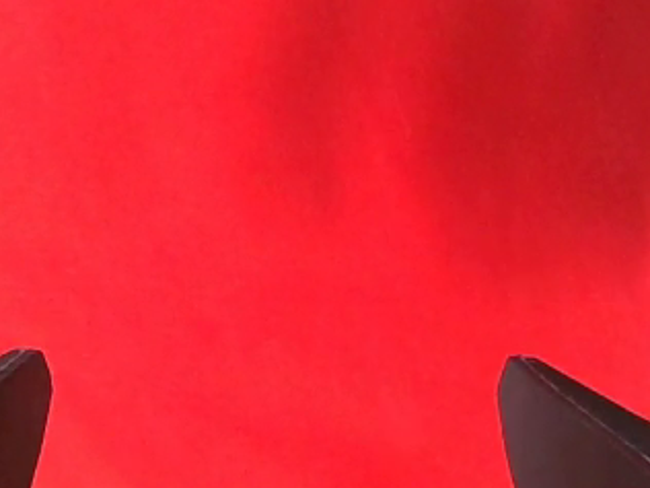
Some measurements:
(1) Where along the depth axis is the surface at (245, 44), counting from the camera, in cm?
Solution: 21.1 centimeters
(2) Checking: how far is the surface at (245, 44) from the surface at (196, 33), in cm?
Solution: 1.5 centimeters
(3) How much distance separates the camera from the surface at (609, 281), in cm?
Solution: 19.9 centimeters
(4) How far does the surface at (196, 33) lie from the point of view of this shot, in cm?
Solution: 21.5 centimeters
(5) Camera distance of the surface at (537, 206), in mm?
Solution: 199 millimeters
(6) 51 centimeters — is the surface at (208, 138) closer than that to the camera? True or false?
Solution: True
